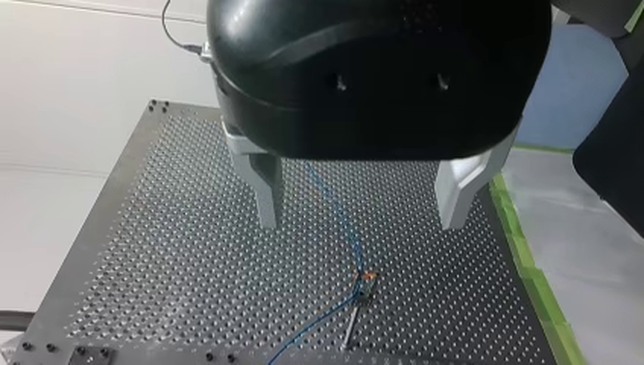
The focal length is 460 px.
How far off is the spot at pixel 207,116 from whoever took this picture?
111.6 cm
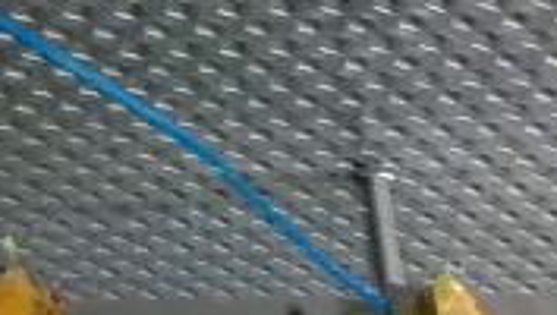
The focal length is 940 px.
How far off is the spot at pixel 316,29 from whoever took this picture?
37.8 cm
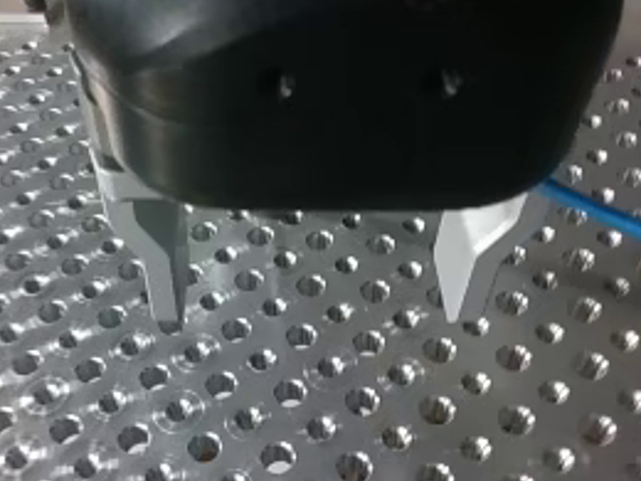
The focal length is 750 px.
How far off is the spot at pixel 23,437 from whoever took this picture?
20.1 cm
